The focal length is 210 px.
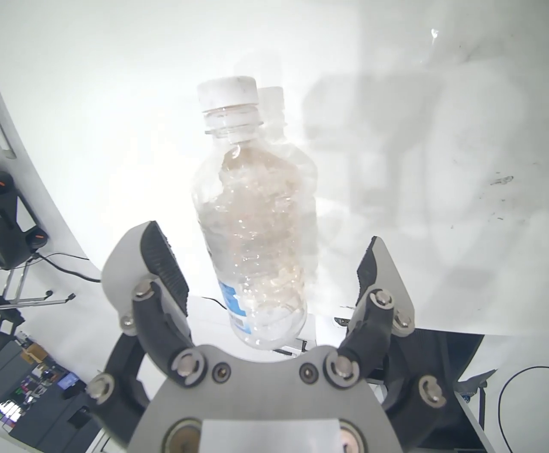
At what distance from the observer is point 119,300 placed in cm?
8.0

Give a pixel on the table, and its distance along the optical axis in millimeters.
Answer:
[107,85], 162 millimeters

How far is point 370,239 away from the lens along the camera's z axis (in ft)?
0.533

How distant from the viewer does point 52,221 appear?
1244 mm

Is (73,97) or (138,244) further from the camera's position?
(73,97)

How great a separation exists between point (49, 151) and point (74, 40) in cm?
12.7

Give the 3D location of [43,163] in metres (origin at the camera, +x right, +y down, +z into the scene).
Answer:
(-0.267, -0.078, 0.225)

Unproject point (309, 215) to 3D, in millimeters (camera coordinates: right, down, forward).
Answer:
(35, -10, 168)

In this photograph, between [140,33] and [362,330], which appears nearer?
[362,330]

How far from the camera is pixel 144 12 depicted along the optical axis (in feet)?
0.425

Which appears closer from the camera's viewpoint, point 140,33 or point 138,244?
point 138,244

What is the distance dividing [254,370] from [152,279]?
5.5 cm

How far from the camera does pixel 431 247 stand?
5.95 inches

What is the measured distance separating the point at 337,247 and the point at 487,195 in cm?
10.5

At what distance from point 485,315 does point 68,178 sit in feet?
1.473

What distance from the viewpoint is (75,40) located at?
149 mm

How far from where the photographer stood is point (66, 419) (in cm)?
265.7

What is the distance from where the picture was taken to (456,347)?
53.5 cm
